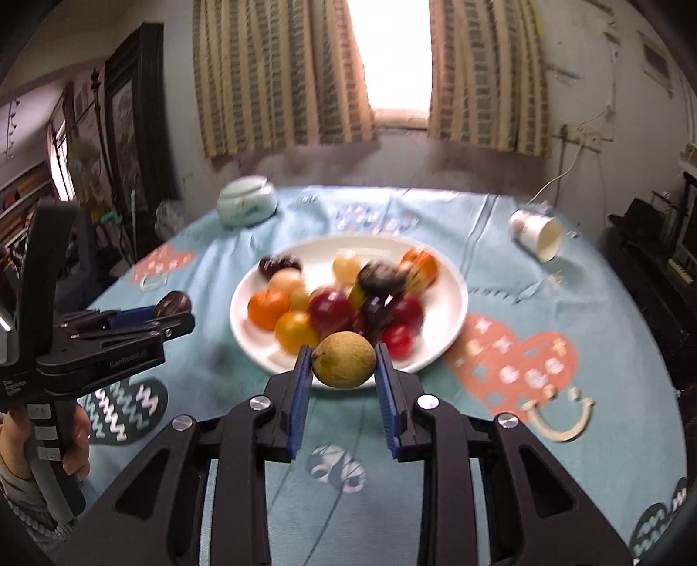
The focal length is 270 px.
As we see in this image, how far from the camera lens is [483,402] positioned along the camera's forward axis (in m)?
0.190

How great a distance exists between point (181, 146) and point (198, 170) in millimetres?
218

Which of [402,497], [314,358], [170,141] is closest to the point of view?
[314,358]

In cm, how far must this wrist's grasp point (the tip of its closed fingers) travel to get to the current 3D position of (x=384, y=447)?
10.1

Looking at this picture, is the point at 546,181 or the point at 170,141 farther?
the point at 170,141

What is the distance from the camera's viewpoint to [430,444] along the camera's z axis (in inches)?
2.46

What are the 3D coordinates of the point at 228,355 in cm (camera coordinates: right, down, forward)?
(-12.4, 7.6, 25.9)

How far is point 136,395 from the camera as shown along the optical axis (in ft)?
0.685

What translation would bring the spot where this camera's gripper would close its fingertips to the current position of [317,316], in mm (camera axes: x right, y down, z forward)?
(-24, -9, 96)

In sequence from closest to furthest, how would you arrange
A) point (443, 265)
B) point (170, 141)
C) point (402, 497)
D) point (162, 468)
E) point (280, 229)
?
point (162, 468), point (402, 497), point (443, 265), point (280, 229), point (170, 141)

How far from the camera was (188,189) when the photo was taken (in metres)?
1.382

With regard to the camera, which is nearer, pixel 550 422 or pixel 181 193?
pixel 550 422

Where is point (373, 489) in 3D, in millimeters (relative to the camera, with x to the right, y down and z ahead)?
(20, 144, 147)

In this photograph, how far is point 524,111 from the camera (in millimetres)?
597

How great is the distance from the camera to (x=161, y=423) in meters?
0.188

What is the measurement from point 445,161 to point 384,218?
2.163 ft

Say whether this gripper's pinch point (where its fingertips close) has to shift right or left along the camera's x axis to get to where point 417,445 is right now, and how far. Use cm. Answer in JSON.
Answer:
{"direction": "right", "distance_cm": 1.9}

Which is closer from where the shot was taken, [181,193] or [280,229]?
[280,229]

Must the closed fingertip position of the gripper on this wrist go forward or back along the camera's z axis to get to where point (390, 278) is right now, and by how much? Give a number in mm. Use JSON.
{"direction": "forward", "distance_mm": 108}

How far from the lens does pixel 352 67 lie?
29.71 inches

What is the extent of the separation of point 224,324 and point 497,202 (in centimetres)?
58.1

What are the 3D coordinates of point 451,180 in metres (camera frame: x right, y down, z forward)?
(0.434, -0.423, 0.970)

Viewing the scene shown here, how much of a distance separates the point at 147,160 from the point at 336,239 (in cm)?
151.6

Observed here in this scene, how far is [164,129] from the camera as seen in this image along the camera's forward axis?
3.746 feet

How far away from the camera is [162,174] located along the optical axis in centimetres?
127.0

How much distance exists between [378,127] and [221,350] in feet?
3.299

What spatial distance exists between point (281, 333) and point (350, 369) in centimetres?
14.3
